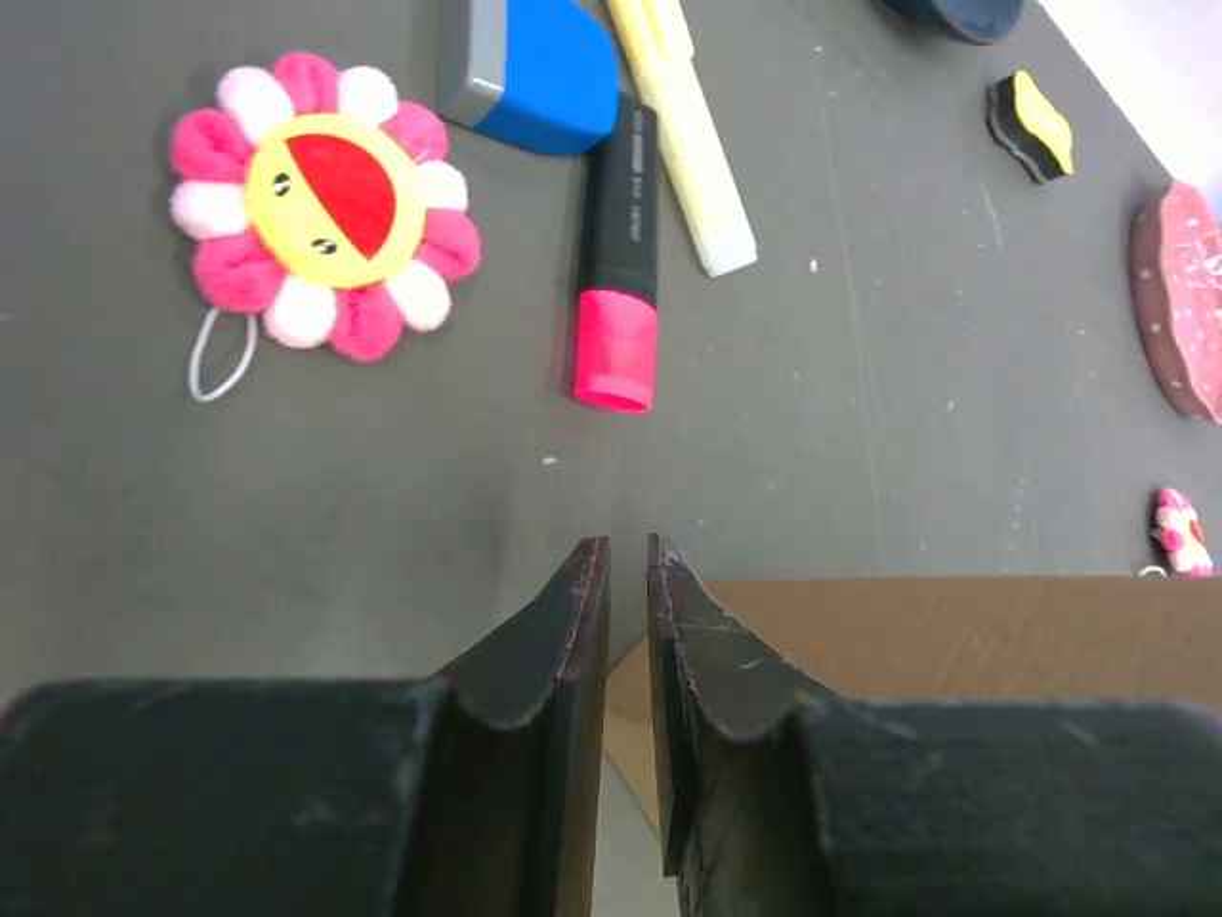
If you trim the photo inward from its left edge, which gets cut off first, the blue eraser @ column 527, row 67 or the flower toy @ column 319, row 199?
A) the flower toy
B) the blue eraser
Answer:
A) the flower toy
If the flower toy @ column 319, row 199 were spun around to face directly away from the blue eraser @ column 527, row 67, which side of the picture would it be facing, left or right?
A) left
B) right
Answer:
A) left
